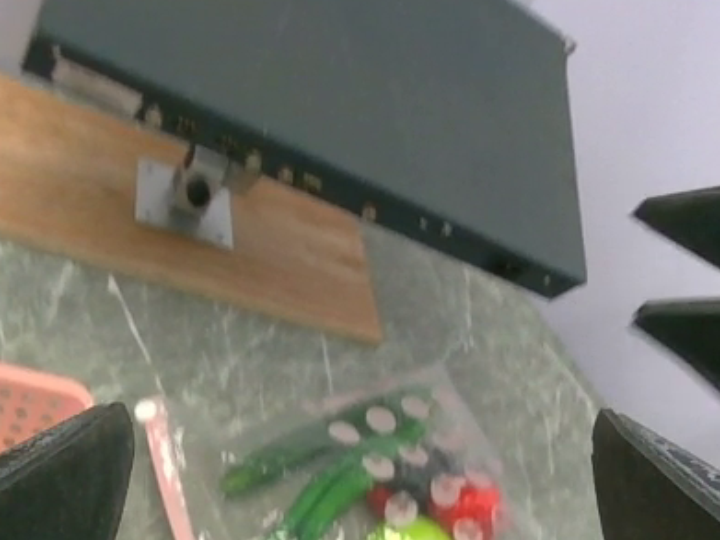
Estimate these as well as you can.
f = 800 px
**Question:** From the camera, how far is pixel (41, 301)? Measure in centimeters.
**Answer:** 65.8 cm.

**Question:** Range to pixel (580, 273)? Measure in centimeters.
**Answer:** 65.1 cm.

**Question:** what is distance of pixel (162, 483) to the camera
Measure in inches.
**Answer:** 21.9 in.

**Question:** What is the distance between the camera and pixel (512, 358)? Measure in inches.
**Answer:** 38.3 in.

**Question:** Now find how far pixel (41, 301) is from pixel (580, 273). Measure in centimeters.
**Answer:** 44.2 cm.

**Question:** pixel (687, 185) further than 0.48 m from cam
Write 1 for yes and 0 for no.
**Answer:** 1

